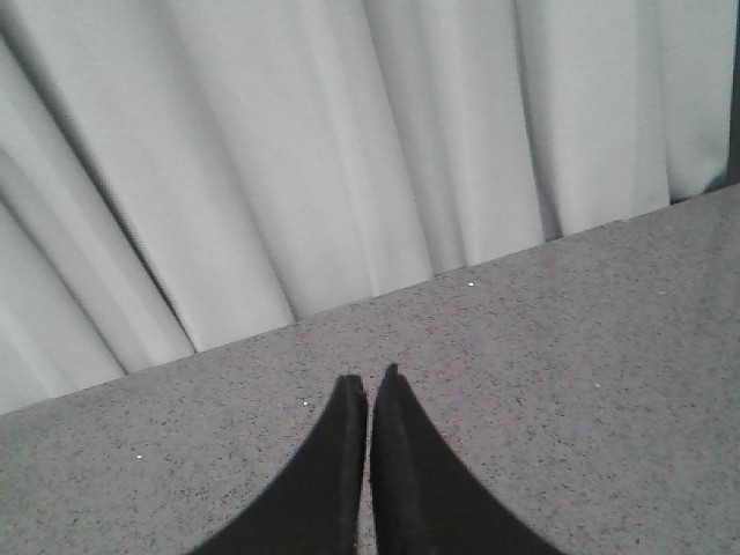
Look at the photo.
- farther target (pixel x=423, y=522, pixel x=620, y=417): Pixel x=620, y=417
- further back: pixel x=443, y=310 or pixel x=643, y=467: Pixel x=443, y=310
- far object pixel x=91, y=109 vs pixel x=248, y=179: Pixel x=248, y=179
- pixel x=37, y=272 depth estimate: 20.0 in
